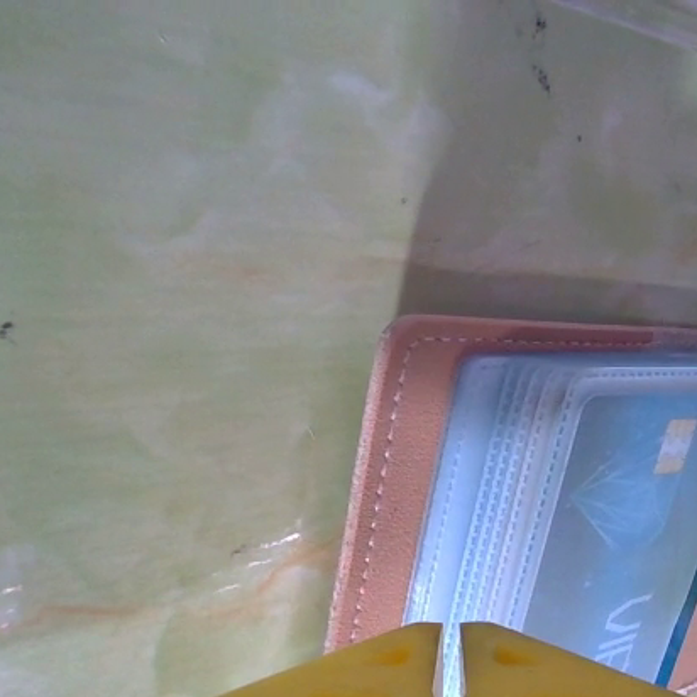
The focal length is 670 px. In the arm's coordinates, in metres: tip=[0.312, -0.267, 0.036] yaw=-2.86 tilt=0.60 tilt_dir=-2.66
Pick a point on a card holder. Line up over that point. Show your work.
Card holder: pixel (367, 491)
Where the gripper would land: (381, 542)
Gap right in the image ~ -0.001 m
Gap up in the image ~ 0.010 m
Image right, in the arm's axes = (cos(yaw), sin(yaw)) = (cos(-2.86), sin(-2.86)) = (-0.961, -0.278)
Image up, in the arm's axes = (-sin(yaw), cos(yaw)) = (0.278, -0.961)
Move = gap right * image right + gap up * image up = -0.001 * (-0.961, -0.278) + 0.010 * (0.278, -0.961) = (0.004, -0.009) m
Goal = tip + move = (0.312, -0.267) + (0.004, -0.009) = (0.316, -0.276) m
Length of the move = sqrt(0.004**2 + (-0.009)**2) = 0.010 m
Lined up to begin with (within 0.02 m)? 0.010 < 0.02, so yes
